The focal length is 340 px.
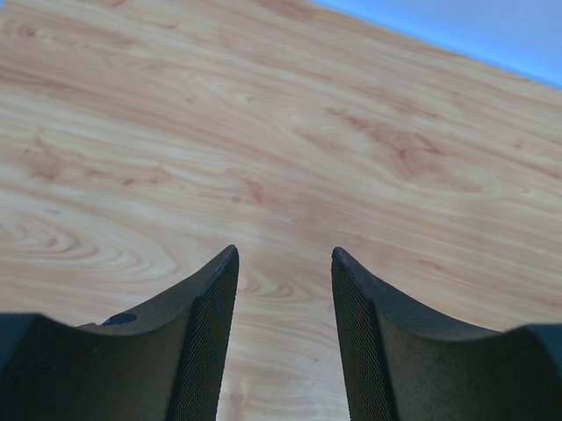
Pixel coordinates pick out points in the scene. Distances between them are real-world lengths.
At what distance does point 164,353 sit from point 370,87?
0.369m

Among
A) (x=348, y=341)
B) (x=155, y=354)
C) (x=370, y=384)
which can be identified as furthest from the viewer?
(x=348, y=341)

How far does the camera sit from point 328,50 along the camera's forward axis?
14.87 inches

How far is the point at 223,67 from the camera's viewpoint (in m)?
0.352

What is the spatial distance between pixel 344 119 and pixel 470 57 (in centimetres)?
19.0

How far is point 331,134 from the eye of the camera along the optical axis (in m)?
0.350

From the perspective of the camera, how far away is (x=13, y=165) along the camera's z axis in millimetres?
294

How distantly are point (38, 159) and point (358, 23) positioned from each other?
0.362 metres

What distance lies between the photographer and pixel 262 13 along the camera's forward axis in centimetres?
37.8

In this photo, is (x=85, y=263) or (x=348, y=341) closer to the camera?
(x=348, y=341)

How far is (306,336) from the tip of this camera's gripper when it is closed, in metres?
0.169

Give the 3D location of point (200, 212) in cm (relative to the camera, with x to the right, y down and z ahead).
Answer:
(-7.7, 0.0, 30.8)

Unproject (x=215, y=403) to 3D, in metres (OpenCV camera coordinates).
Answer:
(-0.023, 0.061, 0.109)

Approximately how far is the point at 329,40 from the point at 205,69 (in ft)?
0.469

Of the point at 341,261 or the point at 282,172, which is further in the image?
the point at 282,172

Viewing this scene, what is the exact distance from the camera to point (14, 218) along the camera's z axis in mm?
283

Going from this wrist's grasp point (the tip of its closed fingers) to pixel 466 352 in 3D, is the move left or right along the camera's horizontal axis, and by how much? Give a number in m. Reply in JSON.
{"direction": "right", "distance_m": 0.023}

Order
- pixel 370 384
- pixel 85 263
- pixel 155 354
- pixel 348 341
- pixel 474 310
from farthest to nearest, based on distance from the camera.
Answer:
pixel 474 310, pixel 85 263, pixel 348 341, pixel 370 384, pixel 155 354

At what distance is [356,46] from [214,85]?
0.554 feet

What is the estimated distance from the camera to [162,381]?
6.1 cm

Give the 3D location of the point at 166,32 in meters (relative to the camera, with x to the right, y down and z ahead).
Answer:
(-0.125, -0.188, 0.353)

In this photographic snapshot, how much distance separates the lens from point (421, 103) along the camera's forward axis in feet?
1.240

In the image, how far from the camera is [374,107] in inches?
14.44

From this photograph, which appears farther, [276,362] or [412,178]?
[412,178]

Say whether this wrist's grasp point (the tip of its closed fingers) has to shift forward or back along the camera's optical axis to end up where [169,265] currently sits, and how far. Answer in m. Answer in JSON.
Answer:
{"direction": "forward", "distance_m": 0.143}

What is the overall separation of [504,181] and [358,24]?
0.241m

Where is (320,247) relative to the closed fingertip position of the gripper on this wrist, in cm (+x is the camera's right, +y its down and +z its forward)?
(3.2, 1.2, 16.7)
